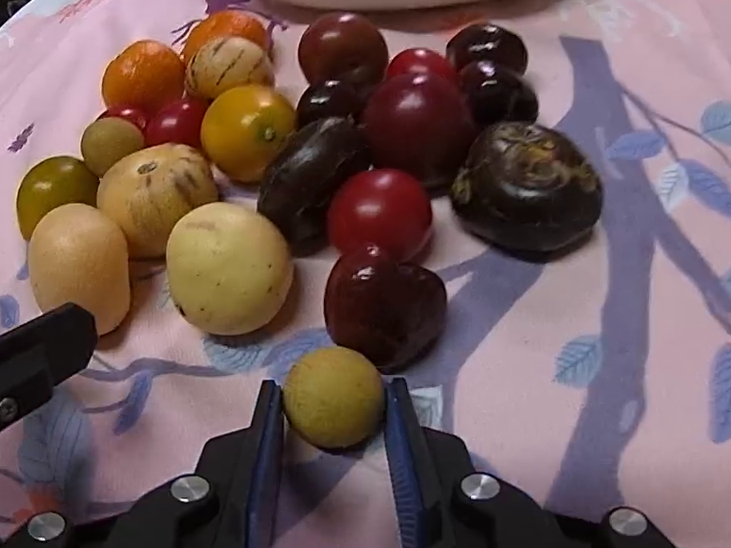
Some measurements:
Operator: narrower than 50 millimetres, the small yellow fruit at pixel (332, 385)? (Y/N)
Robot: Y
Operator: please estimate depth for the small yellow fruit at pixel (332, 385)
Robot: Somewhere near 0.109 metres.
